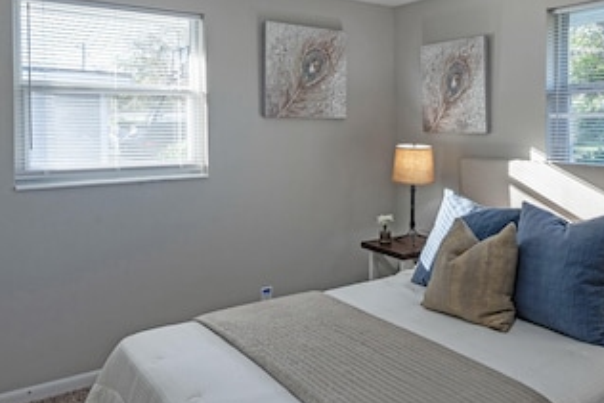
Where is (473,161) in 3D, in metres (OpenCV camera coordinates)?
(1.10, -0.26, 3.53)

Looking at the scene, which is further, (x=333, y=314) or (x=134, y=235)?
(x=134, y=235)

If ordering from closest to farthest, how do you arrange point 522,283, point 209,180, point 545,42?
1. point 522,283
2. point 545,42
3. point 209,180

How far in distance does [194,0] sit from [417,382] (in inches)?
105

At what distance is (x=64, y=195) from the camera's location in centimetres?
338

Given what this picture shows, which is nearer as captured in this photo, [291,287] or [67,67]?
[67,67]

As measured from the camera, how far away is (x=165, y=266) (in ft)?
12.0

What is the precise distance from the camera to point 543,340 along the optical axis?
7.10 feet

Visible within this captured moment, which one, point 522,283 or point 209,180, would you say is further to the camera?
point 209,180

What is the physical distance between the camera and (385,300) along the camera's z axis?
2.77m

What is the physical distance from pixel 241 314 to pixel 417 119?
2154mm

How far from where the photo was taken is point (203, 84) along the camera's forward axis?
12.0 ft

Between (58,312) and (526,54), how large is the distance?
300 cm

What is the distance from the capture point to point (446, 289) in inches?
98.7

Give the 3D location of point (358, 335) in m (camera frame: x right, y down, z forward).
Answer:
(0.24, 0.53, 2.36)

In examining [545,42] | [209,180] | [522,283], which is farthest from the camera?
[209,180]

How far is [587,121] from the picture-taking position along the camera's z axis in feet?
9.68

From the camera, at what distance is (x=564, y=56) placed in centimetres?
304

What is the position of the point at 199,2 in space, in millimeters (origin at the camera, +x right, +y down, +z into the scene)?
(-608, -1230, 3595)

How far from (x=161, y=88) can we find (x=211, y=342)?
180 centimetres

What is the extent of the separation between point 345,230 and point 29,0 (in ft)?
7.82

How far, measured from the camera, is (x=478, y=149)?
3616mm

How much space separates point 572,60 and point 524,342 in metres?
1.74
